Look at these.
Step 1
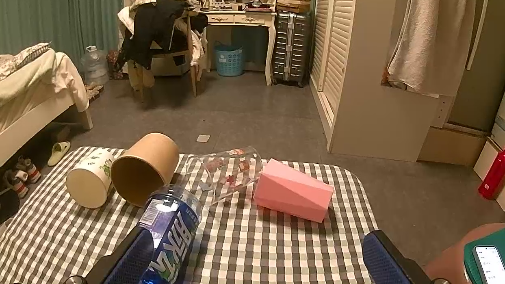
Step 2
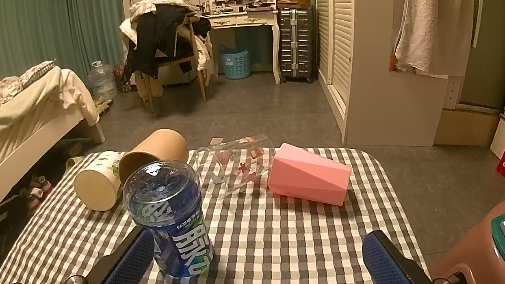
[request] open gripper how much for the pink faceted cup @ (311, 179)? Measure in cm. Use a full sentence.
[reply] A grasp on the pink faceted cup @ (311, 179) requires a jaw opening of about 5.8 centimeters.
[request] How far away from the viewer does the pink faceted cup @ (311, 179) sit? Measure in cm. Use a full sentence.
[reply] The photo places the pink faceted cup @ (311, 179) at a depth of 29.2 centimeters.
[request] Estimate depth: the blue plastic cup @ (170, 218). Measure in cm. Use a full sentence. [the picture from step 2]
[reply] From where the picture was taken, the blue plastic cup @ (170, 218) is about 18.9 centimeters away.
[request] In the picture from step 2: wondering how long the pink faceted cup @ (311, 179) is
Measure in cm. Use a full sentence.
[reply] In real life, the pink faceted cup @ (311, 179) is about 9.5 centimeters long.
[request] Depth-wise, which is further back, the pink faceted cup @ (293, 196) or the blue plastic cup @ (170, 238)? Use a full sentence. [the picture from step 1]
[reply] Checking the pink faceted cup @ (293, 196) against the blue plastic cup @ (170, 238), the farther from the camera turns out to be the pink faceted cup.
